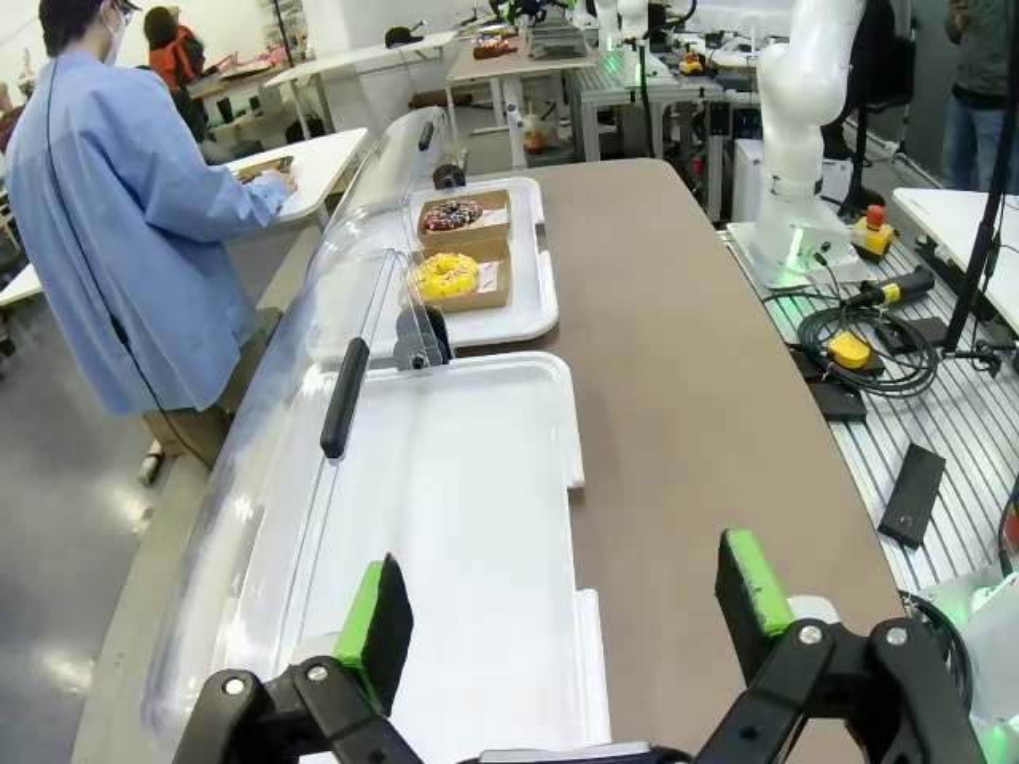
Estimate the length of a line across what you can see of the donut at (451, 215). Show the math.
Actual size ≈ 8.8 cm
Edge pixels: (426, 219), (482, 211)
Size in pixels = sqrt((482 - 426)^2 + (219 - 211)^2) = 57 px
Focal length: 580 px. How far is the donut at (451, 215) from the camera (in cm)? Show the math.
Distance from the camera = focal length * actual size / size in pixels = 580 * 8.8 / 57 = 89.5 cm
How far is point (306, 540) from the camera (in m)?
0.269
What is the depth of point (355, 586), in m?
0.449
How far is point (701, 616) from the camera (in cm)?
39.8
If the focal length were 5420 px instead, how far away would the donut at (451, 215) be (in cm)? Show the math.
Distance from the camera = focal length * actual size / size in pixels = 5420 * 8.8 / 57 = 836.8 cm
